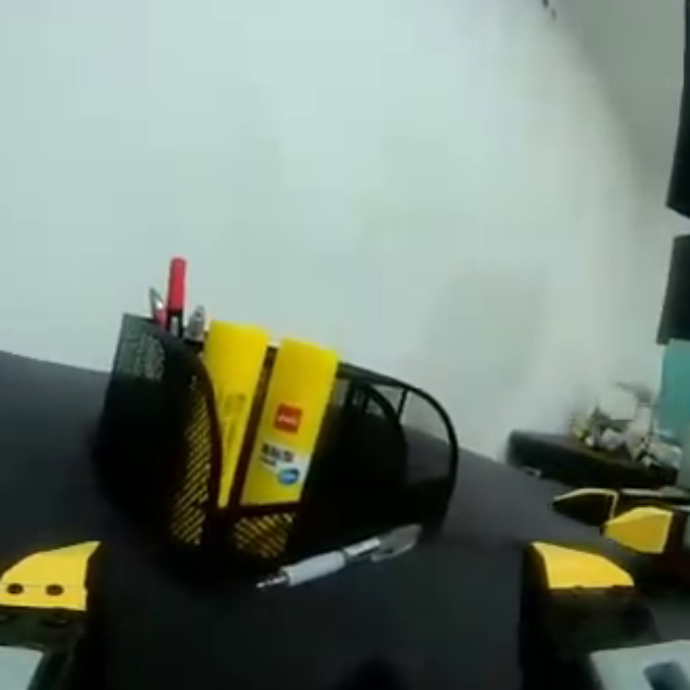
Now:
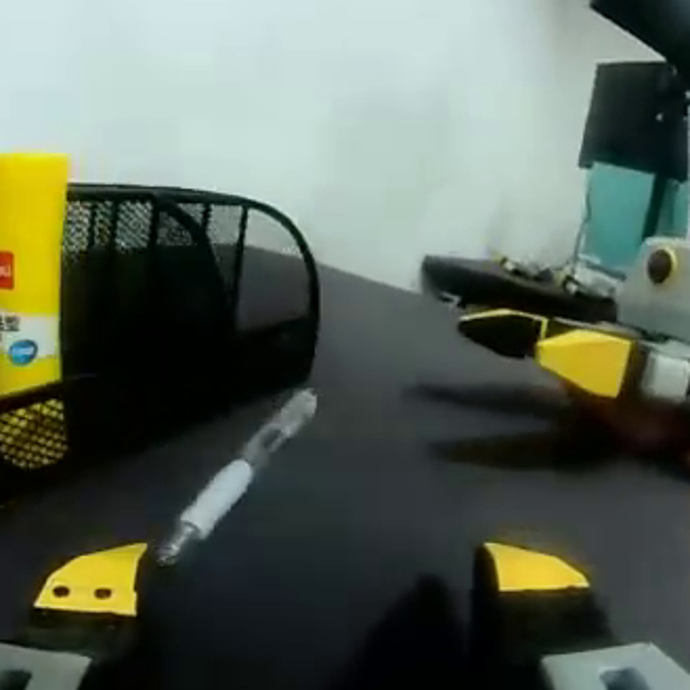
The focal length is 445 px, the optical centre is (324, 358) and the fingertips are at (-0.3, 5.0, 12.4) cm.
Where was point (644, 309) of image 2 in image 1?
out of view
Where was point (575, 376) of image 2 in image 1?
[629, 541]
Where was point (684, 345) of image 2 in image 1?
out of view
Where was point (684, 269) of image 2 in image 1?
out of view
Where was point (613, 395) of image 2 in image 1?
[659, 551]
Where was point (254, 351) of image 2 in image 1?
[410, 501]
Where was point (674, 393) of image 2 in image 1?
out of view
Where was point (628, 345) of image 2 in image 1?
[670, 514]
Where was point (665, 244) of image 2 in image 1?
out of view
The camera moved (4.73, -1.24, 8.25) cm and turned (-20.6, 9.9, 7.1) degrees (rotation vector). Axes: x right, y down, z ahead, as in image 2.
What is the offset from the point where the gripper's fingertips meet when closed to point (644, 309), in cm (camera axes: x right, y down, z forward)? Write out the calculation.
Same point in image 1: out of view, so can't triangulate
Depth by eye ≈ 22.5 cm
Right of the camera ≈ 20.1 cm
Down from the camera ≈ -3.1 cm
Offset = (right, down, depth) - fingertips = (20.1, -3.1, 22.5) - (-0.3, 5.0, 12.4) = (20.4, -8.1, 10.1) cm
Between the fingers? no
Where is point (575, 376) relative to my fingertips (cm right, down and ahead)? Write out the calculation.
Same point in image 1: (629, 541)
Lens distortion: too large to triangulate
Depth by eye ≈ 16.5 cm
Right of the camera ≈ 10.5 cm
Down from the camera ≈ 0.8 cm
Offset = (right, down, depth) - fingertips = (10.5, 0.8, 16.5) - (-0.3, 5.0, 12.4) = (10.8, -4.2, 4.1) cm
Between the fingers? no
